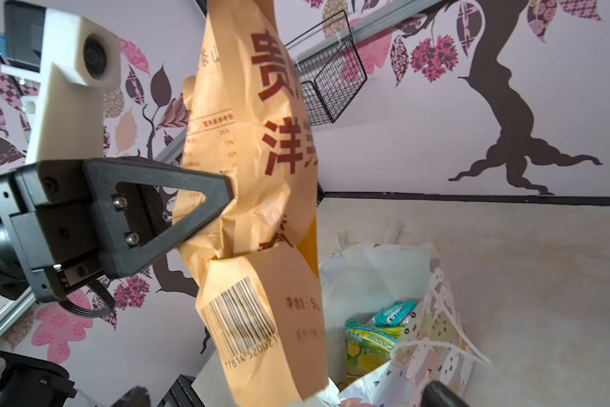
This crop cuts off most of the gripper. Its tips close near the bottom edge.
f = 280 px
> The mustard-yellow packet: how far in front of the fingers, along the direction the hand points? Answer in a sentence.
Ignoring sideways offset, the mustard-yellow packet is ahead of the fingertips along the gripper's pointing direction by 6.1 cm.
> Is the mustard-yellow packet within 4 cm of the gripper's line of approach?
yes
